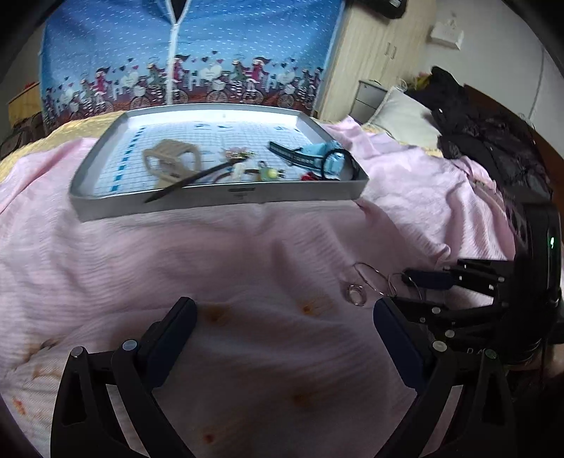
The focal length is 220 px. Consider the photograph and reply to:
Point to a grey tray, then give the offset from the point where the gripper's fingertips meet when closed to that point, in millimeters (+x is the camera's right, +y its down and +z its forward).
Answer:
(219, 197), offset (-60, -72, 65)

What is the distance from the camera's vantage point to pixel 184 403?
0.076 m

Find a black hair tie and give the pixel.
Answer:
[340,162]

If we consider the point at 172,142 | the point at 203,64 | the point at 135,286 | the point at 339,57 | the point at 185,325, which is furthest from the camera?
the point at 339,57

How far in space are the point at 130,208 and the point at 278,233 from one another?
0.470 feet

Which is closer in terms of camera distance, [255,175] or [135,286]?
[135,286]

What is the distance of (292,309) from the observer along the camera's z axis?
0.136 m

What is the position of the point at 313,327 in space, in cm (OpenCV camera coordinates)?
(1.8, 5.2, 11.8)

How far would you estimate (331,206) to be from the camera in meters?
0.236

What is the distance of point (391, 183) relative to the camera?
1.037ft

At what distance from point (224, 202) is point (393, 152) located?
13.10 inches

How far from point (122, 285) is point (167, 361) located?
3.63 inches

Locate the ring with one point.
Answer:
(357, 294)

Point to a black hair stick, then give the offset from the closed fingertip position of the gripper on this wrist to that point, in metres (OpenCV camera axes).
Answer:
[187,181], offset (-0.081, -0.082, 0.037)

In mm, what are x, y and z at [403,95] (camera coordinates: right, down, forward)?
(554, -653, 721)

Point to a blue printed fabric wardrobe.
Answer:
(194, 53)

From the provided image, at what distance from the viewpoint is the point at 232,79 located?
29.67 inches

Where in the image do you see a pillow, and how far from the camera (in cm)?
[405, 116], 69.1 cm

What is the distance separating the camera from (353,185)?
0.792 feet

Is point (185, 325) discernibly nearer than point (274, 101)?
Yes

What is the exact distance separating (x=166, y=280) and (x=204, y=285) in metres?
0.029

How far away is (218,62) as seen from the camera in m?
0.667

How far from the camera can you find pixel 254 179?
0.791 feet
